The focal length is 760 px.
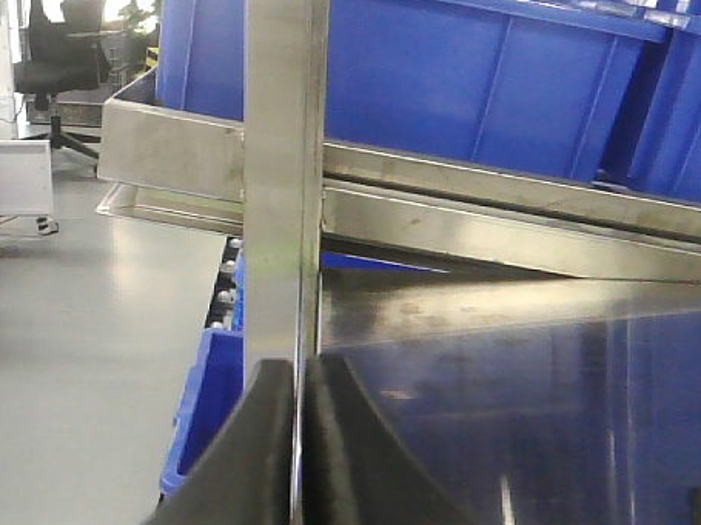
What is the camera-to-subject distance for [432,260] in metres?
0.662

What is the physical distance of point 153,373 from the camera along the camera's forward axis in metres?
2.033

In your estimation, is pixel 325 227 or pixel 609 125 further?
pixel 609 125

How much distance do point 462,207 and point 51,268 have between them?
2214mm

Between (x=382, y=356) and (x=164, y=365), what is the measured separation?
166.2cm

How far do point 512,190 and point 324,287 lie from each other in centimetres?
19.2

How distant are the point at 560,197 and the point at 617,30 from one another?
162 mm

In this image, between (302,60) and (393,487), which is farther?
(302,60)

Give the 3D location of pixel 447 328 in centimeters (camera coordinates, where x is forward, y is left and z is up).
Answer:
(55.8, -6.9, -4.7)

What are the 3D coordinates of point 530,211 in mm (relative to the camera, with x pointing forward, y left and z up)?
(687, -159, 46)

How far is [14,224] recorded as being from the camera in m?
2.909

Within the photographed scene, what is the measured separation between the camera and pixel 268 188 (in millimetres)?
607

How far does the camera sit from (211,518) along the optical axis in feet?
0.253

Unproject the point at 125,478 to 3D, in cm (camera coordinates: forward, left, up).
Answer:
(164.9, 48.4, -46.3)

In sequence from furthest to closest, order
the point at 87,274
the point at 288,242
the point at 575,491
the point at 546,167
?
the point at 87,274, the point at 546,167, the point at 288,242, the point at 575,491

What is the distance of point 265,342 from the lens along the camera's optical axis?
65.3 centimetres

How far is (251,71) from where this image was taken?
0.574 meters

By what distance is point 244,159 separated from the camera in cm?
59.7

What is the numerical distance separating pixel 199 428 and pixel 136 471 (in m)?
0.835

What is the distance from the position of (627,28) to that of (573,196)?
161 mm

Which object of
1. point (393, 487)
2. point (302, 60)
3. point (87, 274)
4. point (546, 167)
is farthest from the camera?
point (87, 274)

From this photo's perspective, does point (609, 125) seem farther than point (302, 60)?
Yes

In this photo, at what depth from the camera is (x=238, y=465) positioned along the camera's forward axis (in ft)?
0.289
